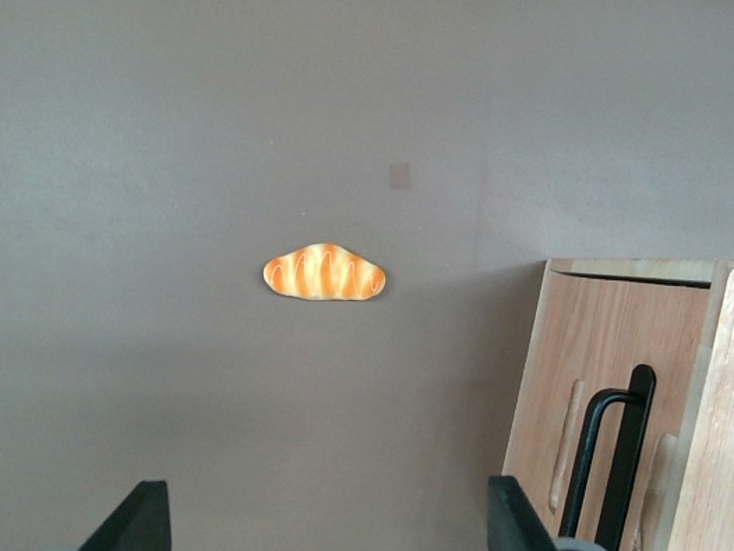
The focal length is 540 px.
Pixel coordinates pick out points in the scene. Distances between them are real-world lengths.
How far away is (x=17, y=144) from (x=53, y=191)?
0.223ft

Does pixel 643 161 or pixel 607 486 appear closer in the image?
pixel 607 486

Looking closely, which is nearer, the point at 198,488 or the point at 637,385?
the point at 637,385

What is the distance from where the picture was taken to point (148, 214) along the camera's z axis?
62.5 cm

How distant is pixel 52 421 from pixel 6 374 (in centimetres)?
7.8

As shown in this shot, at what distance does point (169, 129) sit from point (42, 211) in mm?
177

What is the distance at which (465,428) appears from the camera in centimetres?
63.3

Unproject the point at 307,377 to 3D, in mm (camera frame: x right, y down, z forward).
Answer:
(-69, 119, 631)

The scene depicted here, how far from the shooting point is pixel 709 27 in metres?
0.62

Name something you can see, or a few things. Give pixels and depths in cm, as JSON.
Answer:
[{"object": "top drawer", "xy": [606, 392], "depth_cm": 37.2}, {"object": "long black handle", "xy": [628, 445], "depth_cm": 37.1}]

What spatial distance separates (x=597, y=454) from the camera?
1.390ft

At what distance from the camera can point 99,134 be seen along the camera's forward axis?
622 millimetres

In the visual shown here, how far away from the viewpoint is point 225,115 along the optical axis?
24.46 inches

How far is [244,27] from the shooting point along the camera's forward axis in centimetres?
61.8

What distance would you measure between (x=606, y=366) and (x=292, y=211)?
36.9 centimetres

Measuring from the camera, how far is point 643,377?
367mm

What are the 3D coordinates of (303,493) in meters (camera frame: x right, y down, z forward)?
(-0.075, 0.259, 0.636)
